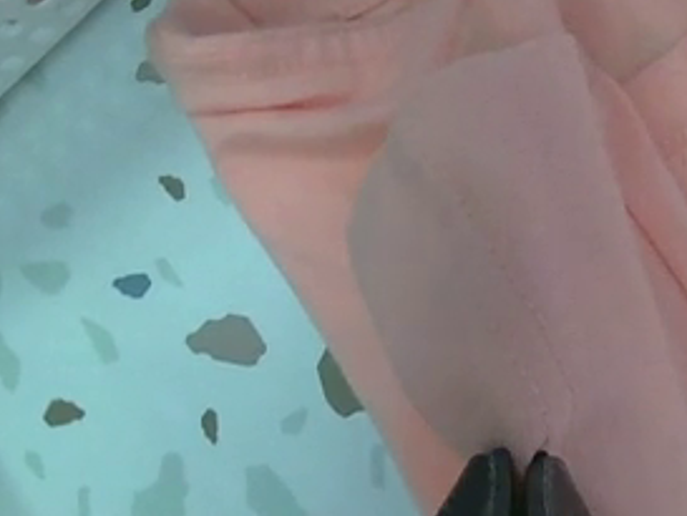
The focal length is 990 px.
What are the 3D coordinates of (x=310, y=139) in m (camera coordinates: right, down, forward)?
(-0.007, -0.027, 0.235)

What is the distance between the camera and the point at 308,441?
247 mm

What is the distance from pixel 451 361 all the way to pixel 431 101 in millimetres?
44

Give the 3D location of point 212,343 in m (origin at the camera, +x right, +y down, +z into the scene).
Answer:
(-0.032, 0.022, 0.260)

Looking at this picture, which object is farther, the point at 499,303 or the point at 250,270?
the point at 250,270

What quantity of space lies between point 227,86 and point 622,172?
0.091 m

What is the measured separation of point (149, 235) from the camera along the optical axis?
271 mm

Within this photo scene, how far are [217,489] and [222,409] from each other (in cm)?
2.1

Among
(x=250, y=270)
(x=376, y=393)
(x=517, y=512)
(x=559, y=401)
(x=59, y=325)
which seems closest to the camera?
(x=517, y=512)

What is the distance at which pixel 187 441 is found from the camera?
0.860ft

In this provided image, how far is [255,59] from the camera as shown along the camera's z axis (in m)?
0.233

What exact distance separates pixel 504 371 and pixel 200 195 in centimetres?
13.2

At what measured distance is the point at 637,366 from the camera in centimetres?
15.6

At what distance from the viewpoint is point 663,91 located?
213 millimetres

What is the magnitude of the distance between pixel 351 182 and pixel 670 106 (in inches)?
2.92

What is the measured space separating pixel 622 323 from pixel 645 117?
0.244 ft

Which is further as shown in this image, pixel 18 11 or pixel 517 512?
pixel 18 11

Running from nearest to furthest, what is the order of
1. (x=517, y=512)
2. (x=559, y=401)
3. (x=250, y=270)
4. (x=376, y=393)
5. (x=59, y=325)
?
(x=517, y=512), (x=559, y=401), (x=376, y=393), (x=250, y=270), (x=59, y=325)

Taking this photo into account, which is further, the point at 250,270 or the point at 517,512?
the point at 250,270

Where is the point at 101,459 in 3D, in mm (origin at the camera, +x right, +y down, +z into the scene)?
(-63, 54, 273)

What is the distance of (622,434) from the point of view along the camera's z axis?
0.152 meters

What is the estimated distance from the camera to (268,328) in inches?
10.00

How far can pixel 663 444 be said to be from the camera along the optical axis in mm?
155
